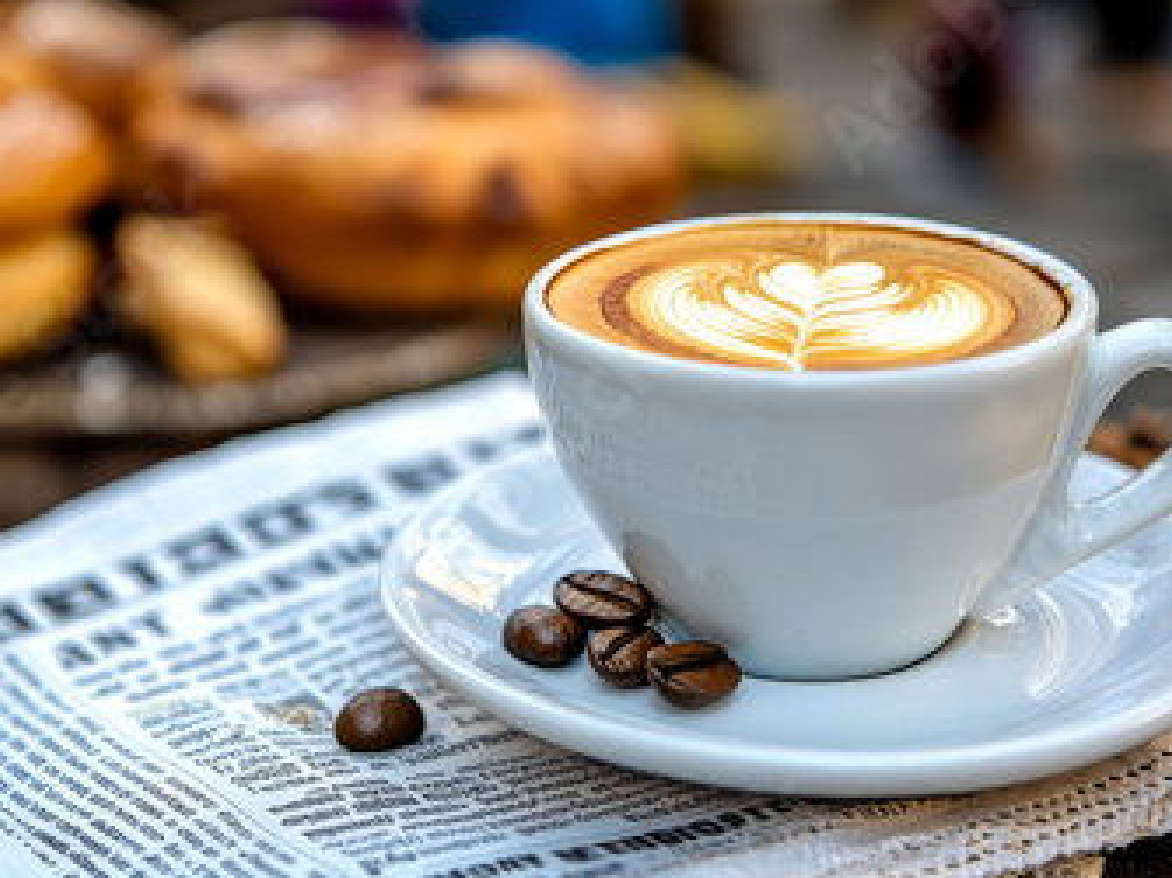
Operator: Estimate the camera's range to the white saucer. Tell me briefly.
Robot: Seen from the camera, the white saucer lies at a depth of 452 mm.
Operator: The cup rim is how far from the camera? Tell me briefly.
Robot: The cup rim is at a depth of 437 mm.
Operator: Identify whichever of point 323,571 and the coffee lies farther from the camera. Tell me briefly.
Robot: Of point 323,571 and the coffee, the one with the larger depth is point 323,571.
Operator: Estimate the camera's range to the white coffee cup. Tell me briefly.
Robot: The distance from the camera to the white coffee cup is 445 mm.
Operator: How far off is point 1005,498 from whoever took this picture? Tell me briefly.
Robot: Relative to the camera, point 1005,498 sits at a depth of 460 mm.
